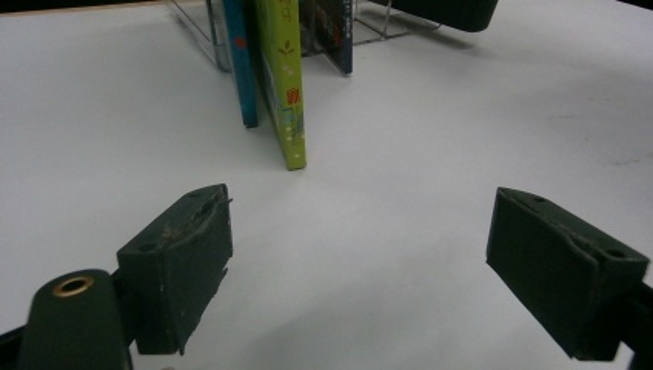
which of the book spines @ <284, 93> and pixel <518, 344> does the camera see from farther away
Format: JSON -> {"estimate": "book spines @ <284, 93>"}
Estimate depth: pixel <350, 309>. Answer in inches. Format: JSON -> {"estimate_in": 4.9}
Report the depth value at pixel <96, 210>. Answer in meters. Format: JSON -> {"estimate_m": 0.148}
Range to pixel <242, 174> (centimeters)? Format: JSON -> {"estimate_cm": 17.1}
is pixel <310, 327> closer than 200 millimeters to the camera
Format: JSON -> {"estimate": true}
